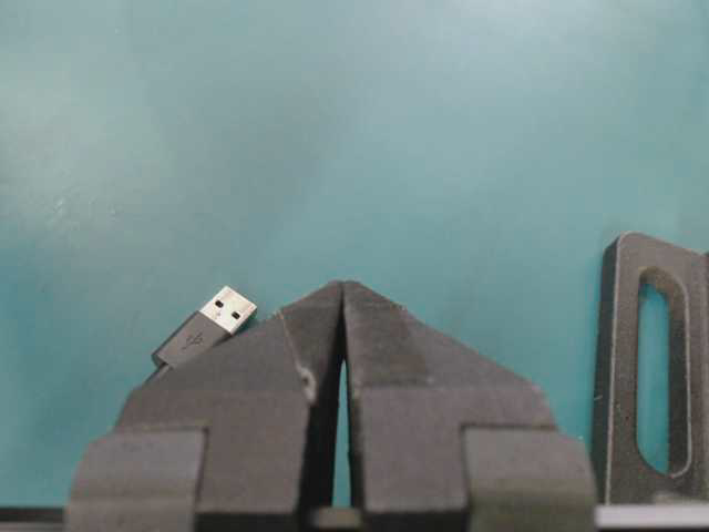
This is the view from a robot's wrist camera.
Measure the straight-line distance from the spot at pixel column 293, row 65 to the spot at pixel column 161, row 194.
[A] 3 cm [B] 5 cm [C] 8 cm
C
How far off is the spot at pixel column 197, row 258 from whoever took this picture?
[A] 22 cm [B] 45 cm
A
How far does the camera sit from the spot at pixel column 161, row 194?
[A] 23 cm [B] 38 cm [C] 60 cm
A
Camera-to-spot at pixel column 390, row 136 range?
[A] 45 cm [B] 9 cm [C] 15 cm [D] 26 cm
D
Tell which is farther away: the spot at pixel column 541, row 336 or the spot at pixel column 293, row 65.
[A] the spot at pixel column 293, row 65 [B] the spot at pixel column 541, row 336
A
Is the spot at pixel column 134, row 303 more distant from the camera than 27 cm?
[A] Yes [B] No
B
What depth does the camera see the spot at pixel column 369, row 217 at?
[A] 5 cm [B] 11 cm [C] 24 cm [D] 2 cm
C
